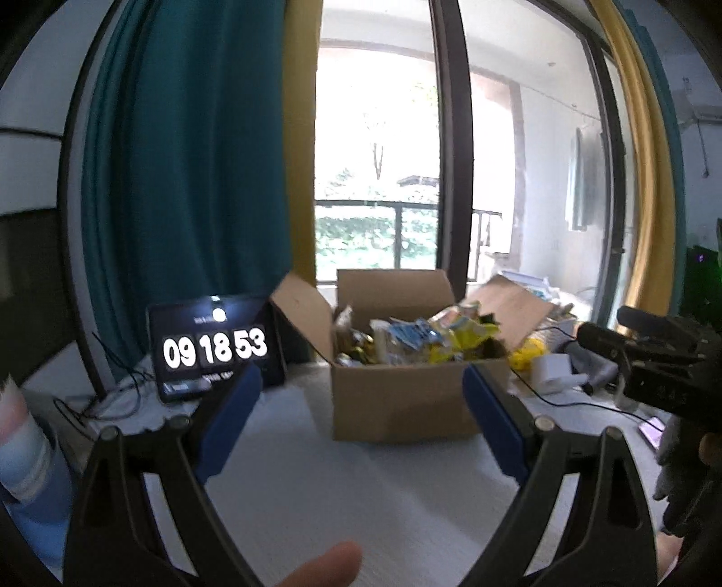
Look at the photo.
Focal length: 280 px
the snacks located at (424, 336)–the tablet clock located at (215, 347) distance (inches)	13.8
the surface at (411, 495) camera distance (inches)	10.7
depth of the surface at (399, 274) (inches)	25.1
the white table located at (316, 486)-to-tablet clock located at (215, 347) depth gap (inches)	5.8
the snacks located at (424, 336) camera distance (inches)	16.1
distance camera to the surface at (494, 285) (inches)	21.0
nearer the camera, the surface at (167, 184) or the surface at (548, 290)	surface at (167, 184)
